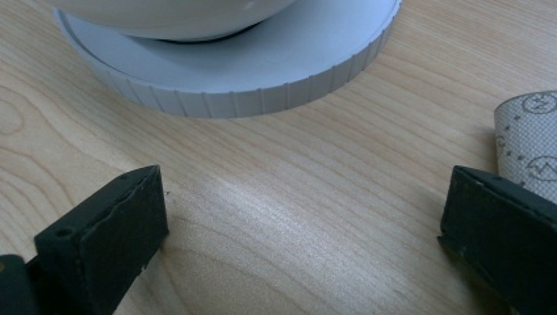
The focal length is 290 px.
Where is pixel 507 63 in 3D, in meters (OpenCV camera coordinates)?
(0.103, -0.042, 0.127)

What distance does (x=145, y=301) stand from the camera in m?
0.084

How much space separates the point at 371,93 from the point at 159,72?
8.6cm

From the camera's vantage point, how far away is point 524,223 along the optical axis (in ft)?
0.198

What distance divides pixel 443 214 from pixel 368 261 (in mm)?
27

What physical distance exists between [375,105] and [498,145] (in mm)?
45

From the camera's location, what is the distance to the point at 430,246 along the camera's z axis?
0.091 meters

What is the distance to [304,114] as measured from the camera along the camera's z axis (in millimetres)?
115

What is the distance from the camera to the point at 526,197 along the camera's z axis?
0.209 feet

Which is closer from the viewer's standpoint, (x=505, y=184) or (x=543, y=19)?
(x=505, y=184)

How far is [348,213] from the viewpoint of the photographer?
9.6cm

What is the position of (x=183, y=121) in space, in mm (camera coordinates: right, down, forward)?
(-38, -14, 114)

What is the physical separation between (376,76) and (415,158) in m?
0.041

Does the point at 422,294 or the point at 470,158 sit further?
the point at 470,158

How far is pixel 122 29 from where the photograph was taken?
0.087 meters

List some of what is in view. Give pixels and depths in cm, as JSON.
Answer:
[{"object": "dish", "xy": [263, 79], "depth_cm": 10.8}, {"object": "pale printed pouch", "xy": [530, 141], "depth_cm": 9.0}]

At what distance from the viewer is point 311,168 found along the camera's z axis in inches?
4.09

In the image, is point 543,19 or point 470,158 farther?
point 543,19
